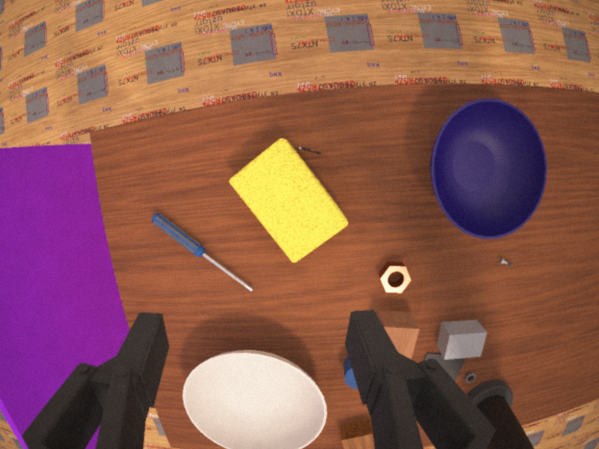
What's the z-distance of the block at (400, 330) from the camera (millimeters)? 369
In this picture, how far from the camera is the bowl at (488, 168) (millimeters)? 362
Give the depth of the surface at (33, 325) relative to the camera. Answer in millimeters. 387
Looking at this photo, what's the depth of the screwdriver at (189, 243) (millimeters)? 390
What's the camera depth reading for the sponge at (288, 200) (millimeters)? 347
